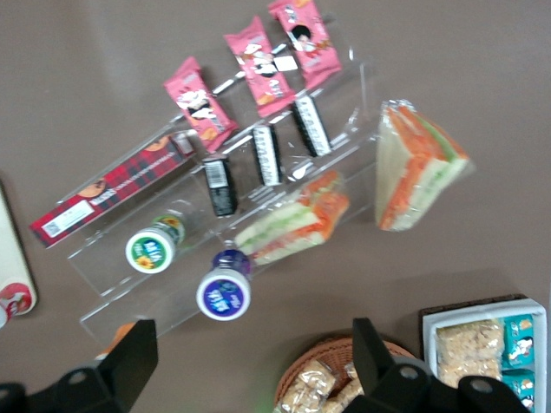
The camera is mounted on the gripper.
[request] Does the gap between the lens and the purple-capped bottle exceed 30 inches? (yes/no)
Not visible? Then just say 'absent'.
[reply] no
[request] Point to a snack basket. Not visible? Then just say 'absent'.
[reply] (331, 380)
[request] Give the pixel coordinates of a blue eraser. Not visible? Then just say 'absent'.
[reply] absent
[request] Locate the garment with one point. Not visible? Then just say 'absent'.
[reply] absent
